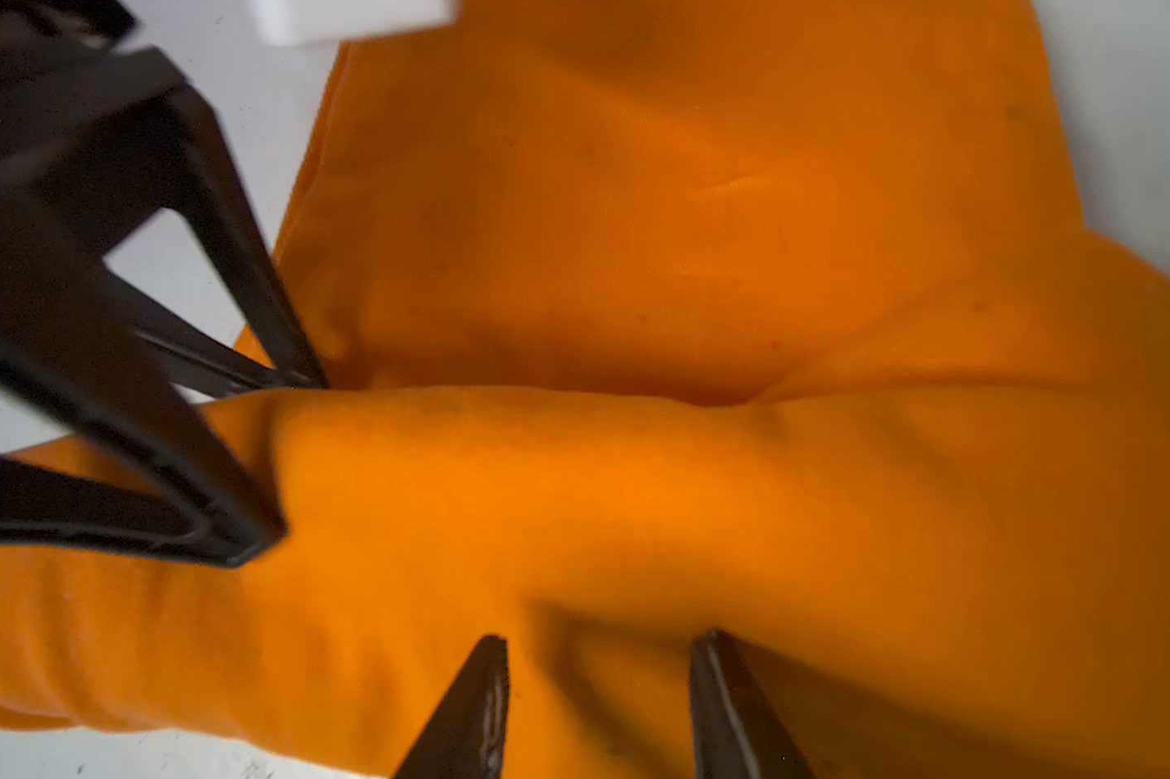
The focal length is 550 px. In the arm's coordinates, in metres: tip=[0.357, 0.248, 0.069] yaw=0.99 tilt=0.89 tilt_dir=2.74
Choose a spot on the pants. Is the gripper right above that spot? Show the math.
Pants: at (599, 711)
Where the gripper would land: (607, 657)
Gap right in the image: about -0.002 m
Gap up in the image: about -0.008 m
Image right, in the arm's axes = (cos(yaw), sin(yaw)) = (cos(0.99), sin(0.99)) = (0.549, 0.836)
Image up, in the arm's axes = (-sin(yaw), cos(yaw)) = (-0.836, 0.549)
Move = gap right * image right + gap up * image up = -0.002 * (0.549, 0.836) + (-0.008) * (-0.836, 0.549) = (0.006, -0.006) m
Goal = tip + move = (0.357, 0.248) + (0.006, -0.006) = (0.363, 0.242) m
Distance to move = sqrt(0.006^2 + (-0.006)^2) = 0.008 m
Lined up (within 0.02 m)? 0.008 < 0.02, so yes
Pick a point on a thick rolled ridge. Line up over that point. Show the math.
Thick rolled ridge: at (658, 490)
Where the gripper would land: (607, 657)
Gap right in the image: about 0.012 m
Gap up in the image: about 0.027 m
Image right, in the arm's axes = (cos(yaw), sin(yaw)) = (cos(0.99), sin(0.99)) = (0.549, 0.836)
Image up, in the arm's axes = (-sin(yaw), cos(yaw)) = (-0.836, 0.549)
Move = gap right * image right + gap up * image up = 0.012 * (0.549, 0.836) + 0.027 * (-0.836, 0.549) = (-0.016, 0.025) m
Goal = tip + move = (0.357, 0.248) + (-0.016, 0.025) = (0.341, 0.273) m
Distance to move = sqrt((-0.016)^2 + 0.025^2) = 0.030 m
Lined up already (within 0.02 m)? 0.030 >= 0.02, so no
